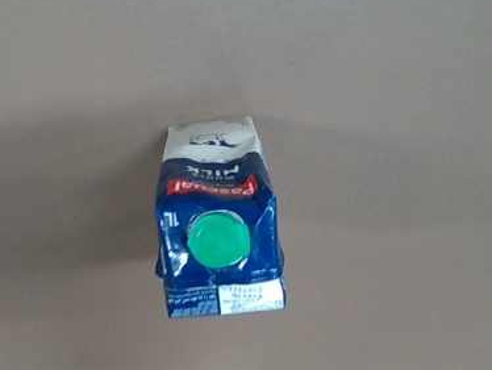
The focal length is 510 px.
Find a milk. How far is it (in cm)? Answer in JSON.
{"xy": [220, 236], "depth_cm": 28.7}
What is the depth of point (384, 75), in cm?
43.6
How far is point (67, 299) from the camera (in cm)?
54.0
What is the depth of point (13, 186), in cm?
48.9
